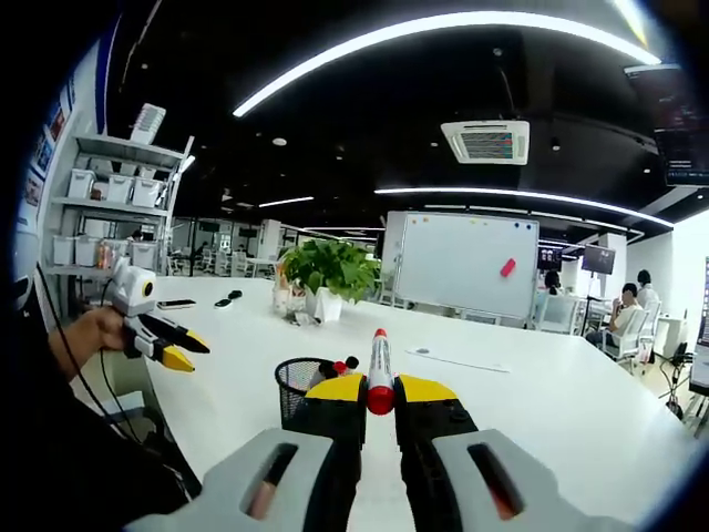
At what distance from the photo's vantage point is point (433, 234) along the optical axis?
1.466 m

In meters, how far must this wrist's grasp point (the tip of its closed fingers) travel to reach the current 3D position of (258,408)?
0.273

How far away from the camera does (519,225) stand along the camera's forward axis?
1185 millimetres

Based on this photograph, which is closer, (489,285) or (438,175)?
(489,285)

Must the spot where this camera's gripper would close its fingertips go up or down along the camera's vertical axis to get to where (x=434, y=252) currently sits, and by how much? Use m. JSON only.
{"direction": "up", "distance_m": 0.172}

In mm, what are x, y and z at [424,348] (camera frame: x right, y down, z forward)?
(156, 231, 651)

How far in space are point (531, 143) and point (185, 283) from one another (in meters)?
3.645

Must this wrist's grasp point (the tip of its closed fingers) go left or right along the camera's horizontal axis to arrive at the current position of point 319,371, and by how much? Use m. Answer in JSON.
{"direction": "left", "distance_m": 0.065}

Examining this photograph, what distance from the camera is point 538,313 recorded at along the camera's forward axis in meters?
2.148

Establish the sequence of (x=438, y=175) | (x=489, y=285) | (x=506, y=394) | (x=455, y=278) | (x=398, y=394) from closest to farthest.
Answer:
(x=398, y=394) < (x=506, y=394) < (x=489, y=285) < (x=455, y=278) < (x=438, y=175)

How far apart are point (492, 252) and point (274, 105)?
2863 millimetres

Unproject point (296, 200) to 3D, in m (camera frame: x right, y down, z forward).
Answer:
(-1.825, -1.698, 5.261)

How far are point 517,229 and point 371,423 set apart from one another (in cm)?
133.9

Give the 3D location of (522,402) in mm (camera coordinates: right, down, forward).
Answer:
(290, 256, 326)

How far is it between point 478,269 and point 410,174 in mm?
2928

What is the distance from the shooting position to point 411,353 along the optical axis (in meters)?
0.610

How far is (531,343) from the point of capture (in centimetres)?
72.6

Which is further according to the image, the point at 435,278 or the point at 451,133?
the point at 451,133

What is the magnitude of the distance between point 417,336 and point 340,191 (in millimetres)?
4559

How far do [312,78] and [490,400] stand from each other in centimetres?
275.9

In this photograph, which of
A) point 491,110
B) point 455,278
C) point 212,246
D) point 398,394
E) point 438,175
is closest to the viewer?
point 398,394

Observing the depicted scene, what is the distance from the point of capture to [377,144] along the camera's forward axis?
9.809 ft

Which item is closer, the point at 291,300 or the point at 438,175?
the point at 291,300

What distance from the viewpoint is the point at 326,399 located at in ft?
0.257

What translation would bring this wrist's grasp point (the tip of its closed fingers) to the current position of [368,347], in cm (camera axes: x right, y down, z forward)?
(-2.1, 15.8, 49.5)

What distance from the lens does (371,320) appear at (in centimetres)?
94.0

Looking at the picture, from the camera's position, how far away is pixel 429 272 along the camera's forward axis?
1.474 m
